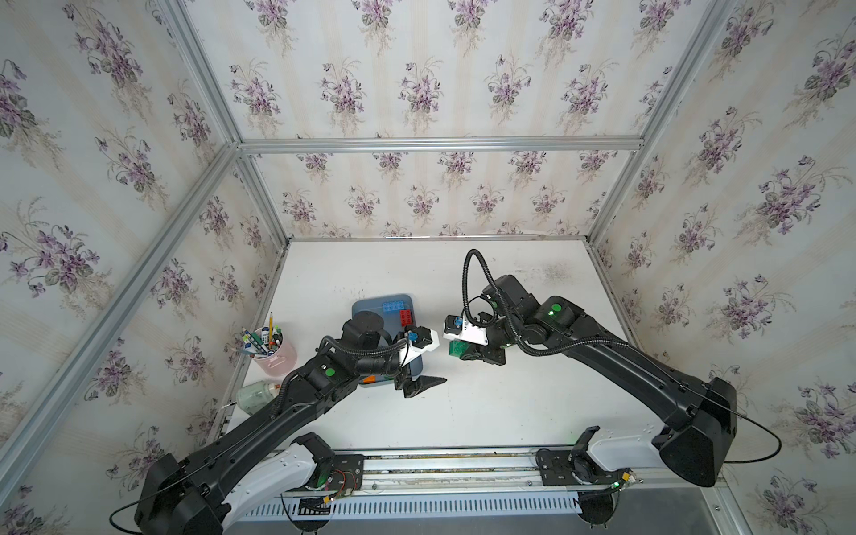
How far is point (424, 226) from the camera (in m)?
1.248
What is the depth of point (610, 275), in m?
1.190
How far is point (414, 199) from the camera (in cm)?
116.8
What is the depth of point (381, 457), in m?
0.781
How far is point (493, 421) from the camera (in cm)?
82.2
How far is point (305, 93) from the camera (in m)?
0.887
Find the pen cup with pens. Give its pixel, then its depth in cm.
(271, 351), 82.1 cm
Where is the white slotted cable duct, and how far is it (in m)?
(303, 507), 0.728 m
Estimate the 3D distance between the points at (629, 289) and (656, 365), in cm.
73.1
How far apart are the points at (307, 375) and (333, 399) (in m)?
0.061
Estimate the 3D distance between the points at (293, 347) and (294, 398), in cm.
47.7
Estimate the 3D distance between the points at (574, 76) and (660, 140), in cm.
32.3
